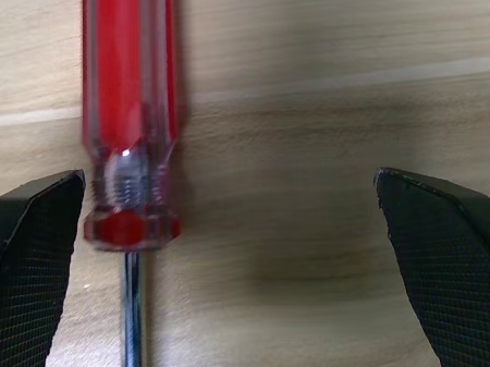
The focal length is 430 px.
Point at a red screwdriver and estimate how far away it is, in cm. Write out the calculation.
Position in the image: (124, 92)
Edge pixels: (89, 152), (171, 150)
Size in pixels = sqrt((171 - 89)^2 + (152 - 150)^2) = 82 px
Physical size ≈ 2.1 cm
Distance = focal length * physical size / size in pixels = 430 * 2.1 / 82 = 11.0 cm
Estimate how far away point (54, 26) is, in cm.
12.4
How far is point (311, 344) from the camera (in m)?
0.107
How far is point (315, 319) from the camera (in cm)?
10.8
